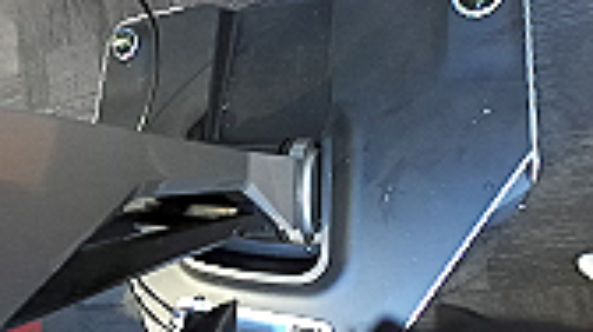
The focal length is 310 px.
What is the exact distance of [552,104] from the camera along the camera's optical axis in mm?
581

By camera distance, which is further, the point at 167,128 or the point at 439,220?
the point at 167,128

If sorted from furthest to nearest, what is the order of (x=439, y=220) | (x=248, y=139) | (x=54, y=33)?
(x=54, y=33), (x=248, y=139), (x=439, y=220)

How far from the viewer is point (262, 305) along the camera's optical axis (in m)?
0.399

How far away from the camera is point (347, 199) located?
0.387 metres

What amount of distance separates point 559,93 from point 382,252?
1.686 ft

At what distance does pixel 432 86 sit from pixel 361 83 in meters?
0.087

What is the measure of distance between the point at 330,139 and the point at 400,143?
0.291 feet

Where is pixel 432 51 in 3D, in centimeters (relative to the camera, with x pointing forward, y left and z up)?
(38.4, -18.1, 14.7)

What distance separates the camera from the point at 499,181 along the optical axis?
1.123 feet

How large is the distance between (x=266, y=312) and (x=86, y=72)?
942 mm

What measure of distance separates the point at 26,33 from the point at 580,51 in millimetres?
1544

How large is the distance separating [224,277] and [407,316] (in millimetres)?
235

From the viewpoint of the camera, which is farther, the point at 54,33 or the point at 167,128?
the point at 54,33

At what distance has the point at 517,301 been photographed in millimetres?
585

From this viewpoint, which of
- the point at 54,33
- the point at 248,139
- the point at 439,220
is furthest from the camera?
the point at 54,33

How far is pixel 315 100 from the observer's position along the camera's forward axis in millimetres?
449

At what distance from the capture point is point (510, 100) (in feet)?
1.147

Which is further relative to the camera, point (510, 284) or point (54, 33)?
point (54, 33)

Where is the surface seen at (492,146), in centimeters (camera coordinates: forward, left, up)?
(35.0, -23.3, 2.5)

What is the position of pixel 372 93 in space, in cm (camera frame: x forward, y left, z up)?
(40.3, -11.0, 9.9)

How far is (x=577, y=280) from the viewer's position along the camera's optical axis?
0.558 meters

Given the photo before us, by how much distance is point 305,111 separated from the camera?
0.452 metres
